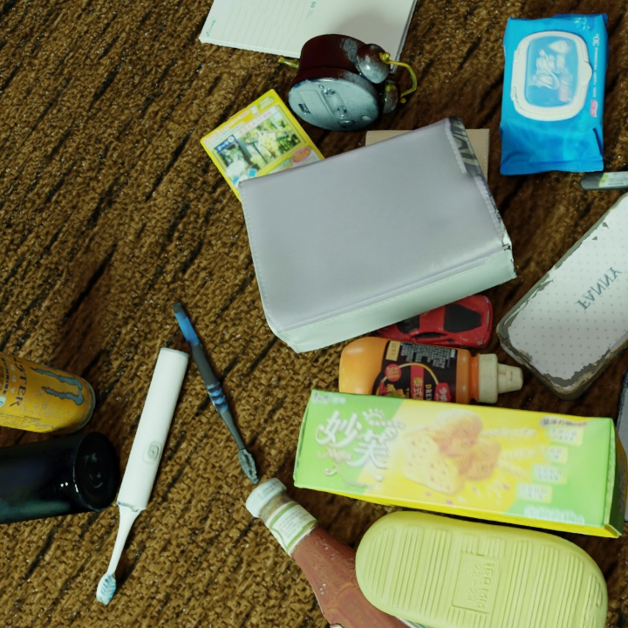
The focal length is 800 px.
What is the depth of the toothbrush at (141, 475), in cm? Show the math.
Edge pixels: (176, 350), (102, 603)
Actual span across the view ≈ 23.1 cm
Span in the image = √((176 - 102)² + (603 - 350)²) = 264 px
Distance = focal length · actual span / span in the image = 800 · 23.1 / 264 = 70.0 cm
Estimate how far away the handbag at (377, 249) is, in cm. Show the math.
Edge pixels: (256, 275), (495, 201)
Actual span across the view ≈ 20.6 cm
Span in the image = √((495 - 256)² + (275 - 201)²) = 250 px
Distance = focal length · actual span / span in the image = 800 · 20.6 / 250 = 65.9 cm
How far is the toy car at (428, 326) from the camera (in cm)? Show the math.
Edge pixels: (377, 330), (492, 330)
Actual span across the view ≈ 9.9 cm
Span in the image = 492 - 377 = 115 px
Distance = focal length · actual span / span in the image = 800 · 9.9 / 115 = 68.9 cm
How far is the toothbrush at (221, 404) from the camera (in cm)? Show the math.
Edge pixels: (175, 302), (257, 482)
Actual span across the view ≈ 17.6 cm
Span in the image = √((257 - 175)² + (482 - 302)²) = 198 px
Distance = focal length · actual span / span in the image = 800 · 17.6 / 198 = 71.1 cm
